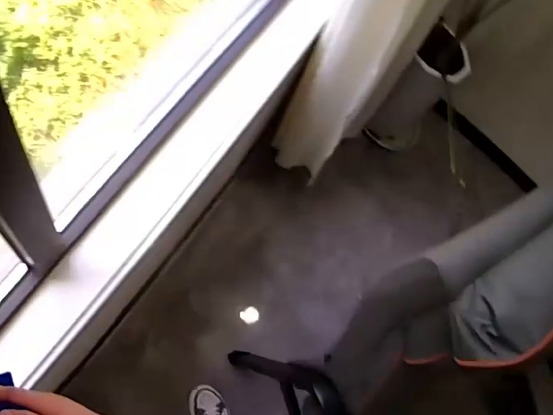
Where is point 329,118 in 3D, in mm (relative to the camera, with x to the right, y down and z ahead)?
(160, -253, 1410)

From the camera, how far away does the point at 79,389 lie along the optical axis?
50.86 inches

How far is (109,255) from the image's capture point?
860 mm

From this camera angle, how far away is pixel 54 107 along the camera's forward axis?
17.022 feet

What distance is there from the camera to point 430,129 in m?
1.88

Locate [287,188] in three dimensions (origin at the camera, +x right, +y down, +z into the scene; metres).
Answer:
(0.041, -0.068, 1.763)

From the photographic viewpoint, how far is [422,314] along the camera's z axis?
66.9 centimetres

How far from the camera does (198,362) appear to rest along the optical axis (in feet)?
4.74

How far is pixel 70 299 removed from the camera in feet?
2.67

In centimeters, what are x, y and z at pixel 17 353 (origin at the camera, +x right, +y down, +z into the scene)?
(-44.2, 26.6, 74.4)

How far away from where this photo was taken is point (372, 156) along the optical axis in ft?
6.09

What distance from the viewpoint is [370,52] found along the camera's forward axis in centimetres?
111.3
